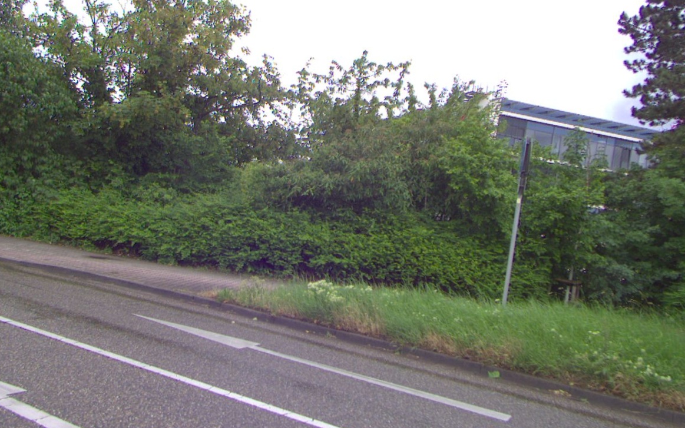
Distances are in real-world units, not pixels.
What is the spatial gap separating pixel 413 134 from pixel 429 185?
157 cm

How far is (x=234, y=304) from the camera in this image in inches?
360

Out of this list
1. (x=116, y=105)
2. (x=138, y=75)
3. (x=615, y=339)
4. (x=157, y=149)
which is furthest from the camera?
(x=157, y=149)

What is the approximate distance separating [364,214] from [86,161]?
859cm

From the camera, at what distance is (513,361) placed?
7.47m

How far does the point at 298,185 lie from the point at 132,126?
5.45m

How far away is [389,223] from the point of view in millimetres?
14384

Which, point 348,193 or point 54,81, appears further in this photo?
point 54,81

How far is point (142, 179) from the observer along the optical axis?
58.5 feet

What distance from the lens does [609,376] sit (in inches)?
279

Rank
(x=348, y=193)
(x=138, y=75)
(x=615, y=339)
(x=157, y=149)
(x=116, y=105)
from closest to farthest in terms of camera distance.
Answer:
1. (x=615, y=339)
2. (x=348, y=193)
3. (x=138, y=75)
4. (x=116, y=105)
5. (x=157, y=149)

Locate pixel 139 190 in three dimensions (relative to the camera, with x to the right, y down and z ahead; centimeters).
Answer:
(-540, -60, 1493)

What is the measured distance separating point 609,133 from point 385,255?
2362 inches

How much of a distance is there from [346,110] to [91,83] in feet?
24.8

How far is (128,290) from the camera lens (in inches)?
387

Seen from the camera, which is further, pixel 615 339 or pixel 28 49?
pixel 28 49

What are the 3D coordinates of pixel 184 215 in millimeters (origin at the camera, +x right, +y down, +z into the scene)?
(-4037, 22, 14402)

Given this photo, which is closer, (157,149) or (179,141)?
(179,141)

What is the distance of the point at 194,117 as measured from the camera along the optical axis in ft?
60.0

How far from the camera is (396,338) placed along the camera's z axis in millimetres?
8047

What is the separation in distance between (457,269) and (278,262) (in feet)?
14.0

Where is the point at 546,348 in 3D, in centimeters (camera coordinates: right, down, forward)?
(251, 161, 756)

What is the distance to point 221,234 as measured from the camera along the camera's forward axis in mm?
14041
